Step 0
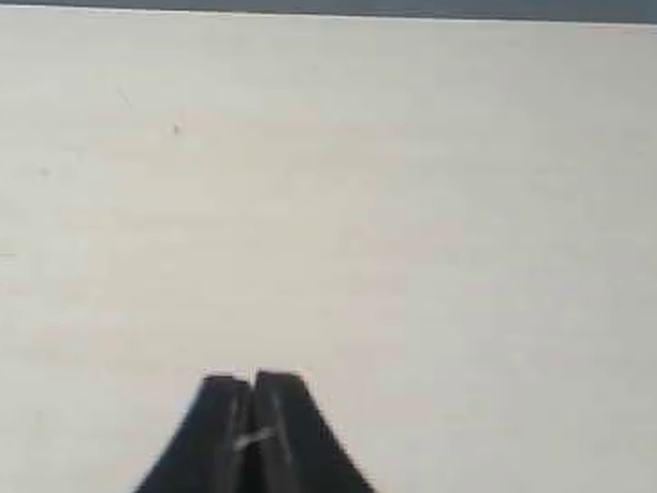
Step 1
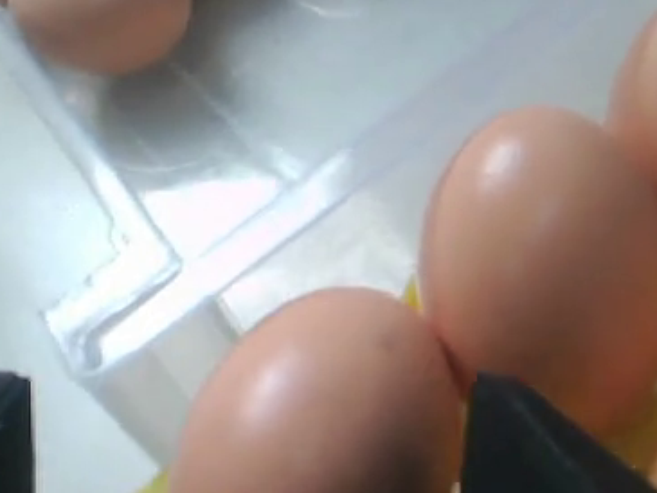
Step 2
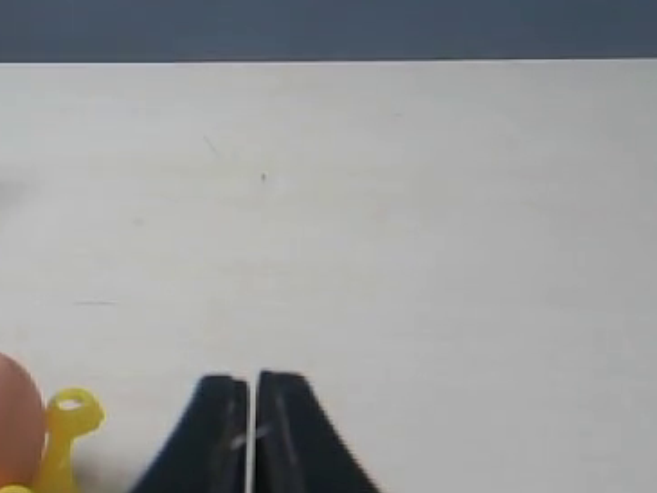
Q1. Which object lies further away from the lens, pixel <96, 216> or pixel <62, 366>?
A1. pixel <96, 216>

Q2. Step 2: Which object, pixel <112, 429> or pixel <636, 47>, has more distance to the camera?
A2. pixel <636, 47>

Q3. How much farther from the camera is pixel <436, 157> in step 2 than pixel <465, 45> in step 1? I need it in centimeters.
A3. 27.2 centimeters

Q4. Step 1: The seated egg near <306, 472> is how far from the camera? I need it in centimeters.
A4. 12.0 centimeters

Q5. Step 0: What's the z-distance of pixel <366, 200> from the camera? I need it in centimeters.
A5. 47.1 centimeters

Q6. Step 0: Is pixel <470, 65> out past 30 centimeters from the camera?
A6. yes

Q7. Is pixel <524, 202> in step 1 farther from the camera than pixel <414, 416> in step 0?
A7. no

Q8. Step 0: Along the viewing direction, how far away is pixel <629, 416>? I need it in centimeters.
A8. 36.1 centimeters

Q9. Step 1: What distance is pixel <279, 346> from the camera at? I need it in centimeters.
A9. 13.2 centimeters

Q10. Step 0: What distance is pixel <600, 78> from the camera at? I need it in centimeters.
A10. 60.1 centimeters

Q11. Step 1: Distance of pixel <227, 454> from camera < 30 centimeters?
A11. yes

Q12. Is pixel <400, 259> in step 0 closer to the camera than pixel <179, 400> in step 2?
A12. no

